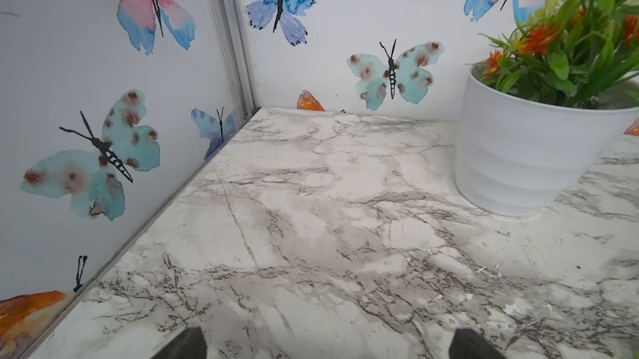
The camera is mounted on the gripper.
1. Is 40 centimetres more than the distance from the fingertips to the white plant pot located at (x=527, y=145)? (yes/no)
yes
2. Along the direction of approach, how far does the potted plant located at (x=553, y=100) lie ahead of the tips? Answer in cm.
14.2 centimetres
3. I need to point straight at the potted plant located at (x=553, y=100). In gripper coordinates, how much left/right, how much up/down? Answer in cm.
right 17.3 centimetres; up 5.8 centimetres
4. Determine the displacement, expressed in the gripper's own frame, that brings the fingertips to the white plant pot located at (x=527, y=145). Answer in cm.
right 16.2 centimetres; up 2.6 centimetres; forward 13.9 centimetres
